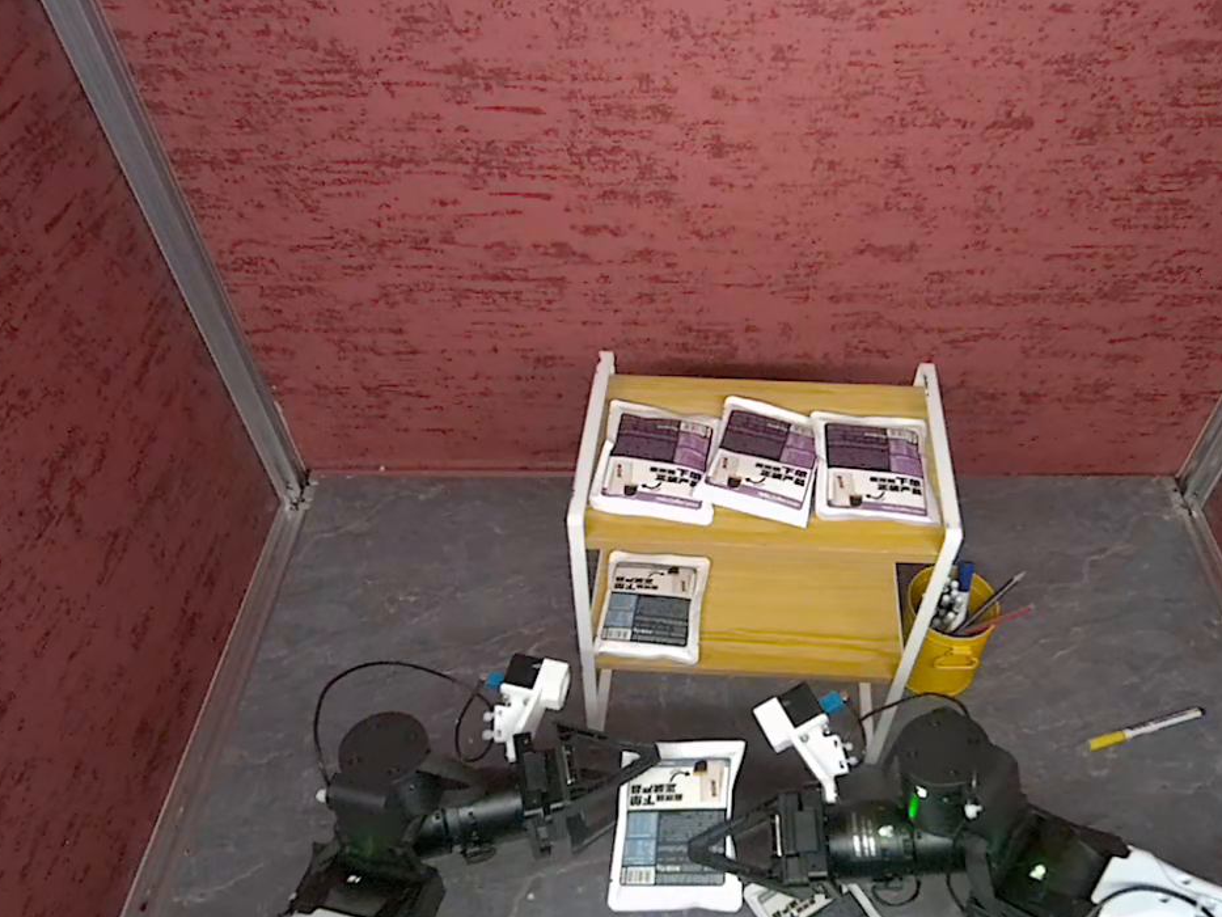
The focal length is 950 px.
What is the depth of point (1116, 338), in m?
1.111
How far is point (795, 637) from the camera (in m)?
0.879
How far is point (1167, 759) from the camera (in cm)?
98.8
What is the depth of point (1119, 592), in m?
1.129
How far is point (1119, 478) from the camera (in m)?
1.241
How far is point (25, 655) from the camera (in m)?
0.788
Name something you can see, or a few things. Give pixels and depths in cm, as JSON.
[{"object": "yellow pen cup", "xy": [963, 607], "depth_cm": 98.3}]
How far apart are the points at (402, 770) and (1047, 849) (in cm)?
41.3
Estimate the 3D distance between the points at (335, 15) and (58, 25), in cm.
23.5
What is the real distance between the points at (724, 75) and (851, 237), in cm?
21.6
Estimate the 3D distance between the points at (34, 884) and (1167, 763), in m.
1.063
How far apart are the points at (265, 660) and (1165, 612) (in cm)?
103.4
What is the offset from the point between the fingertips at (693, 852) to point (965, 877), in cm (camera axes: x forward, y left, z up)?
-8.8, -17.2, 1.1
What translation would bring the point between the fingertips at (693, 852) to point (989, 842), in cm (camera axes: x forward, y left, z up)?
-10.1, -18.3, 3.6
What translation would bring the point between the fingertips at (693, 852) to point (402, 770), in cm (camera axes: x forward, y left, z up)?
-7.6, 18.6, 7.5
